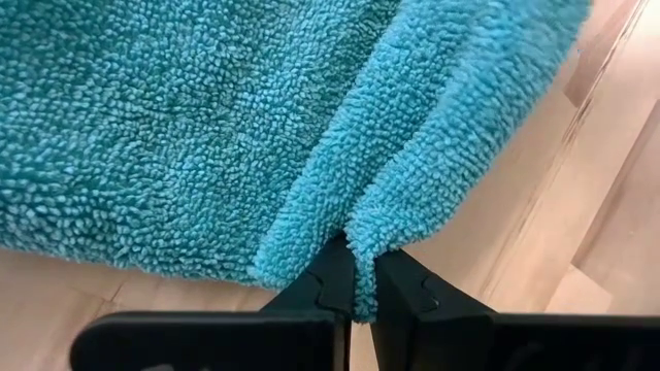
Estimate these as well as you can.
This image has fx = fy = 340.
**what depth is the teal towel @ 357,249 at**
3.5 inches, roughly.

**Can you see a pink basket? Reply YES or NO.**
NO

